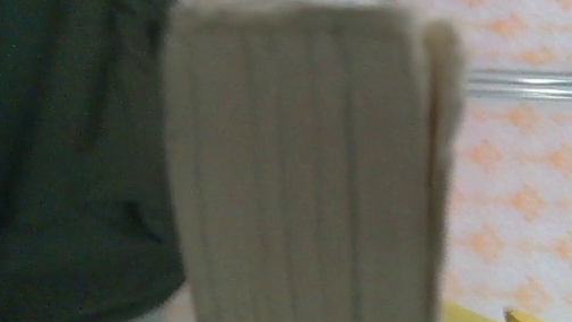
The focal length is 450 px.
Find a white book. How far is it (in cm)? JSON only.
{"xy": [313, 104], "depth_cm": 4.5}
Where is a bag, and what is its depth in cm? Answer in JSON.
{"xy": [81, 252], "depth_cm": 31.7}
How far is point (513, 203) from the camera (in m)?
0.687
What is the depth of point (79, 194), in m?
0.309
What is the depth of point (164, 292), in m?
0.406
